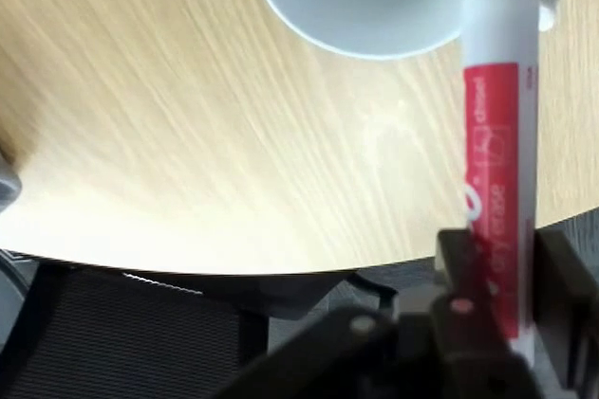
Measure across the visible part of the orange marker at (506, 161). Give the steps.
Real size ≈ 1.6 cm
Edge pixels: (466, 160), (536, 162)
Size in pixels = √((536 - 466)² + (162 - 160)²) = 70 px
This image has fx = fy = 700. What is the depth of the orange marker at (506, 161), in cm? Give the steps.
Distance = focal length · real size / size in pixels = 700 · 1.6 / 70 = 16.0 cm
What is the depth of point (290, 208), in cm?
51.4
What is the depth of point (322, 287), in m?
1.081
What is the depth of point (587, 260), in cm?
196.0
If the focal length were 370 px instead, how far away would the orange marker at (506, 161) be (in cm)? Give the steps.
Distance = focal length · real size / size in pixels = 370 · 1.6 / 70 = 8.5 cm
